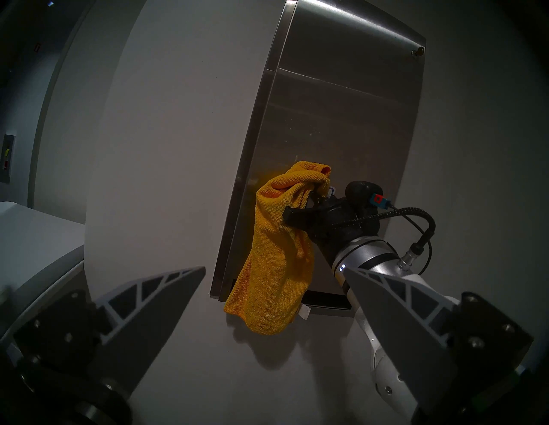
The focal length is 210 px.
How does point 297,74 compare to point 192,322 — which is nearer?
point 297,74

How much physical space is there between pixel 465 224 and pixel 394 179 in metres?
0.357

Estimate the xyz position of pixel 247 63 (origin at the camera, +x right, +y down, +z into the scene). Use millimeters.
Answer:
(-49, -279, 359)

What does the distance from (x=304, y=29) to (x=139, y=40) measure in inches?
12.45

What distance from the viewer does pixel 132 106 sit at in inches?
13.61

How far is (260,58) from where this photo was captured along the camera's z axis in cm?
35.9

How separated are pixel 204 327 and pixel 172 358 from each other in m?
0.125

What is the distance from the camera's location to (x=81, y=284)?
0.383m

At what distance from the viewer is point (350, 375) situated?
538 mm

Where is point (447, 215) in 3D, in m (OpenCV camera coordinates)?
(0.475, 0.005, 0.512)

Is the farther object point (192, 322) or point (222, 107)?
point (192, 322)

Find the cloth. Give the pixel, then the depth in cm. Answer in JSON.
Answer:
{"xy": [276, 261], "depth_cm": 31.8}

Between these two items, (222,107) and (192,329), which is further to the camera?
(192,329)

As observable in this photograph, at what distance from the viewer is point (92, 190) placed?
0.359m

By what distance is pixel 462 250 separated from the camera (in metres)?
0.543

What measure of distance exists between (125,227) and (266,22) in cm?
48.4

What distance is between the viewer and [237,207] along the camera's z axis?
1.214 feet

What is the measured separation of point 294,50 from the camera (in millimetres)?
329
